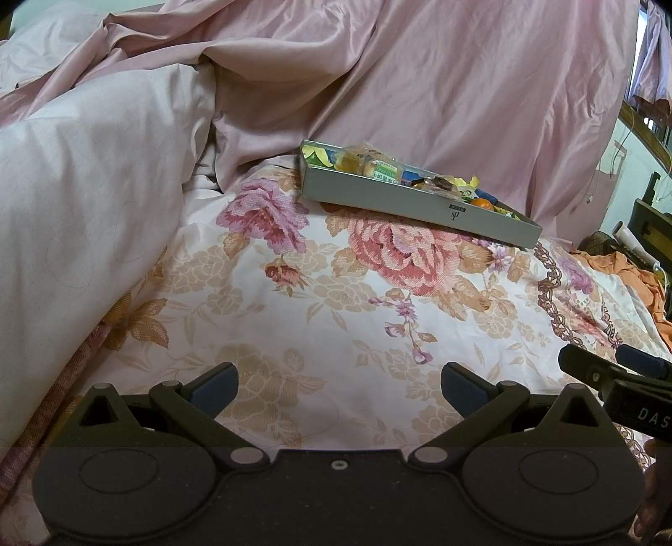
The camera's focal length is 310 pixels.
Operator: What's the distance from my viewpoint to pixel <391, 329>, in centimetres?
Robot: 29.7 cm from the camera.
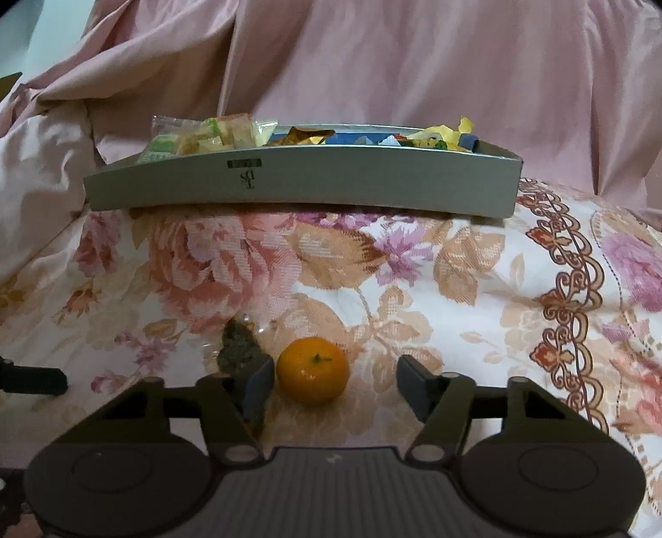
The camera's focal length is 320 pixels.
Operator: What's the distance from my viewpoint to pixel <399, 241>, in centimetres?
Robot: 18.4 cm from the camera.
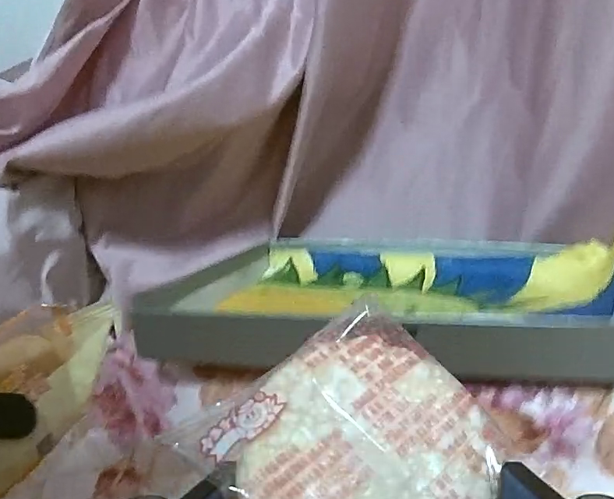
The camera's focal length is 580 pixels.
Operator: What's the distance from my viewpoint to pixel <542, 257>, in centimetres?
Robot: 50.1 cm from the camera.
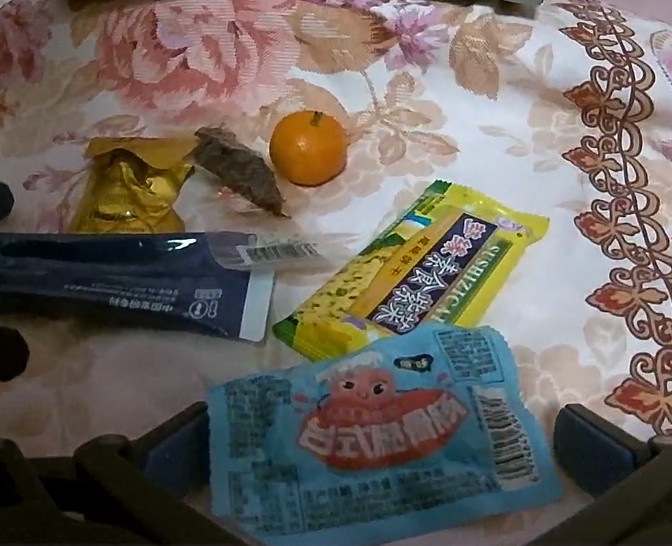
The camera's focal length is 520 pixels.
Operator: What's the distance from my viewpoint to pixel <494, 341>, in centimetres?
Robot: 15.0 cm from the camera.
